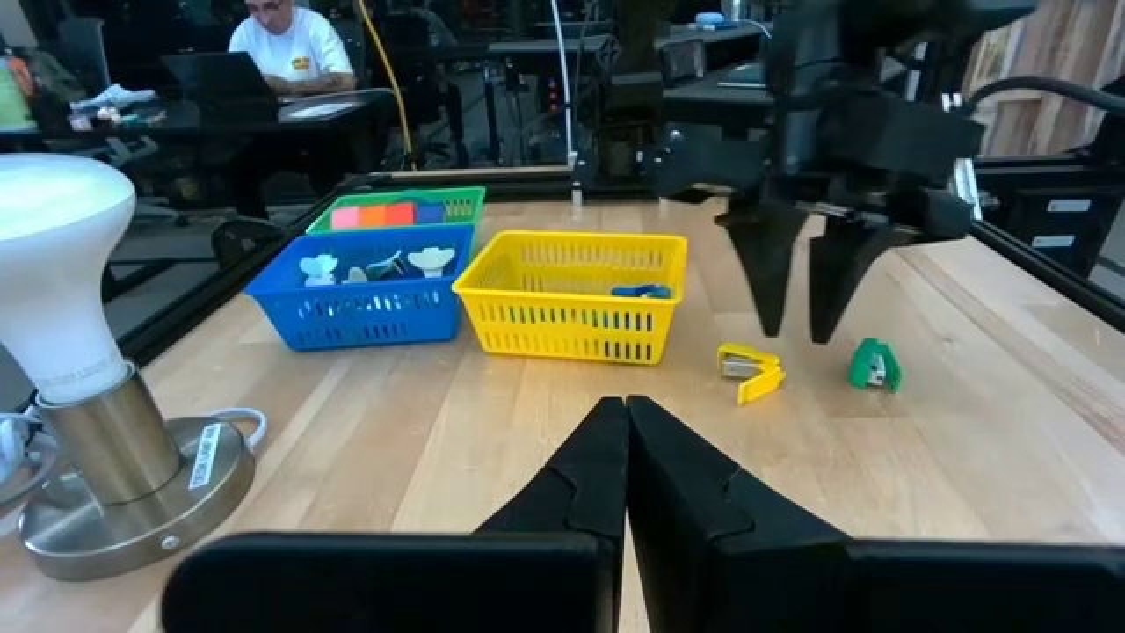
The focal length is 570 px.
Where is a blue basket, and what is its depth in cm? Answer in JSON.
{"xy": [405, 310], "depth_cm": 40.8}
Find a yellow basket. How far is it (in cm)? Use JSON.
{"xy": [537, 322], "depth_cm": 37.8}
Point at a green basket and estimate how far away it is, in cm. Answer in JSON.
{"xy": [454, 199], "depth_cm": 58.6}
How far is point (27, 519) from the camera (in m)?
0.268
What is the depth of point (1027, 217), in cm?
67.1
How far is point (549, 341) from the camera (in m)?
0.386
